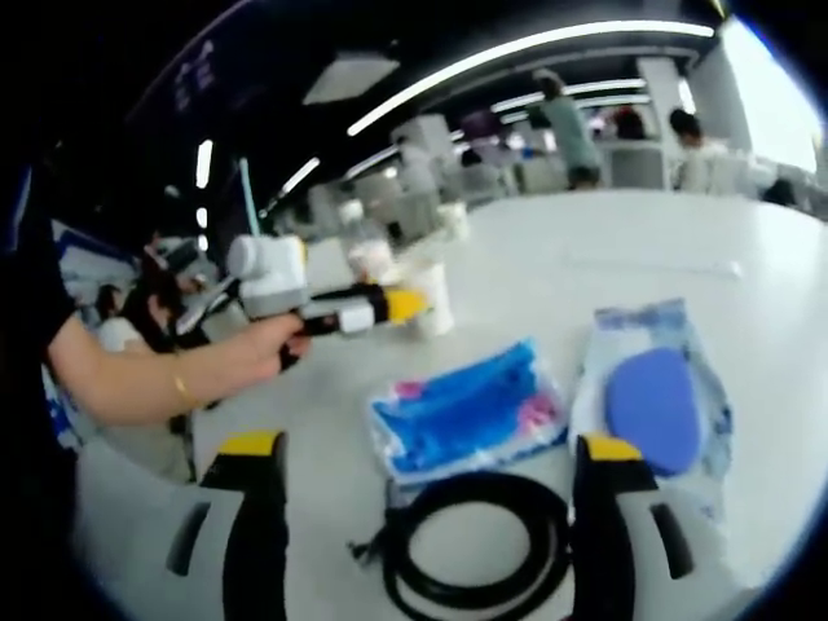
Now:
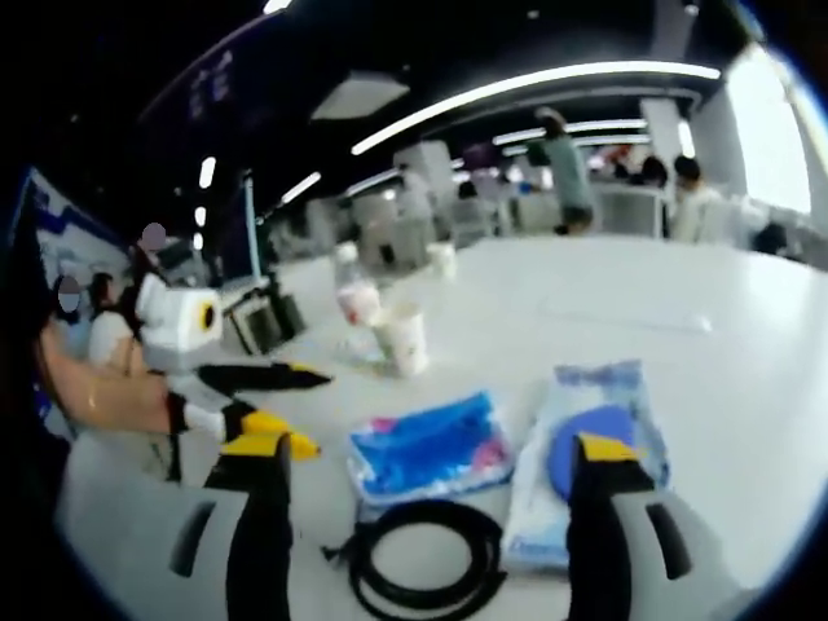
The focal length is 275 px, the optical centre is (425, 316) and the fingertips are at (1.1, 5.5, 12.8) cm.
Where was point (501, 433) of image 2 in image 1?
[548, 386]
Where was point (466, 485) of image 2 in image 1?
[514, 451]
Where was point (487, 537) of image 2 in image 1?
[547, 512]
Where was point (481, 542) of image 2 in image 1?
[542, 519]
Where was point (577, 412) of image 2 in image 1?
[626, 357]
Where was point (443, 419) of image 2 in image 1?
[479, 377]
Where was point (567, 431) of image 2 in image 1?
[620, 378]
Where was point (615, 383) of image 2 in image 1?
[660, 324]
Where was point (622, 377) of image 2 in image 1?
[666, 317]
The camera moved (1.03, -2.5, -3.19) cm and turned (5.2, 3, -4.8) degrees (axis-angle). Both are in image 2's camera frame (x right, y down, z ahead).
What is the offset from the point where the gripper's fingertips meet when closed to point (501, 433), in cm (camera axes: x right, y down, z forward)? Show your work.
Match in image 1: (548, 386)
Lens distortion: too large to triangulate
Estimated depth ~ 22.3 cm
Right of the camera ~ 6.8 cm
Down from the camera ~ 10.5 cm
Offset = (right, down, depth) - fingertips = (6.8, 10.5, 22.3) - (1.1, 5.5, 12.8) = (5.7, 5.0, 9.5) cm
Would the fingertips close on that exact spot? no
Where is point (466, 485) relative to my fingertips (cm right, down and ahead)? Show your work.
Match in image 1: (514, 451)
Lens distortion: too large to triangulate
Estimated depth ~ 18.5 cm
Right of the camera ~ 3.2 cm
Down from the camera ~ 13.3 cm
Offset = (right, down, depth) - fingertips = (3.2, 13.3, 18.5) - (1.1, 5.5, 12.8) = (2.1, 7.8, 5.7) cm
Would the fingertips close on that exact spot? no
